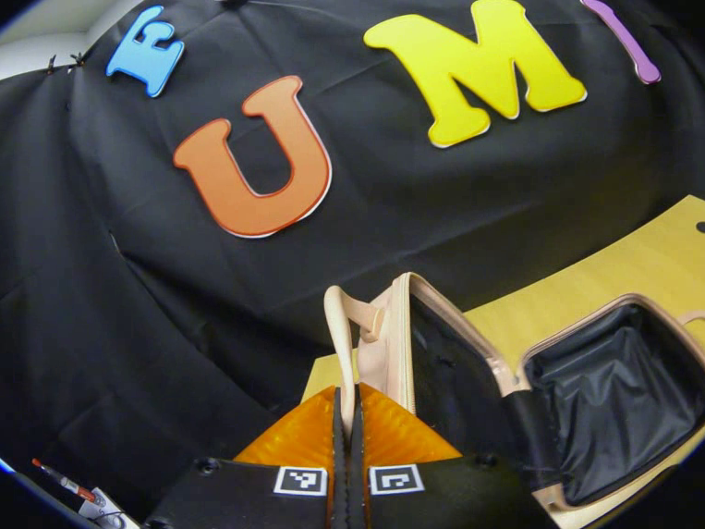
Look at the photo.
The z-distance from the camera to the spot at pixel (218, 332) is 62.0 centimetres.
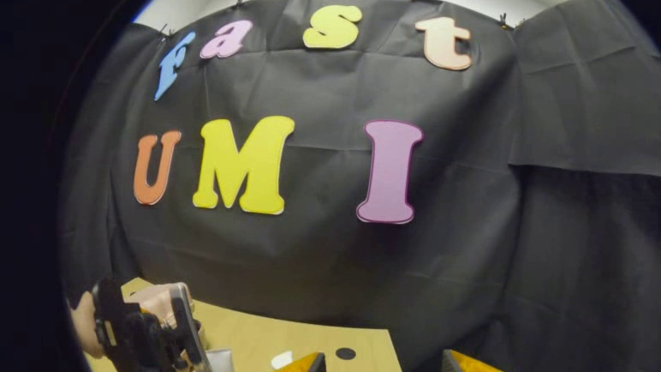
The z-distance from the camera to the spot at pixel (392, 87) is 80.1 centimetres.
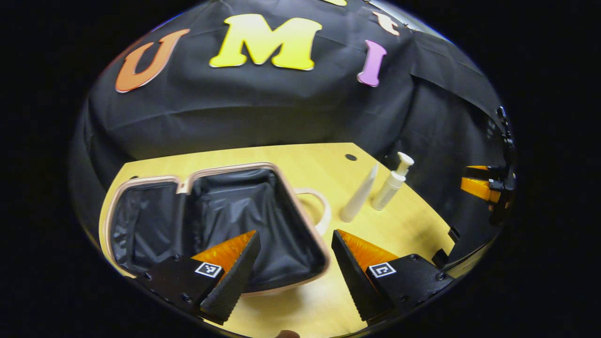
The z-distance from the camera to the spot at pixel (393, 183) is 31.5 centimetres.
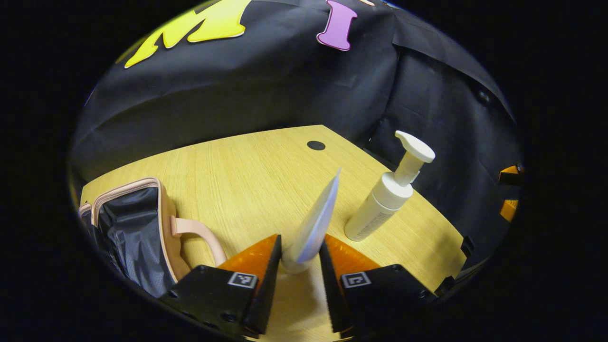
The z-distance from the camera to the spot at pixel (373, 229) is 18.2 centimetres.
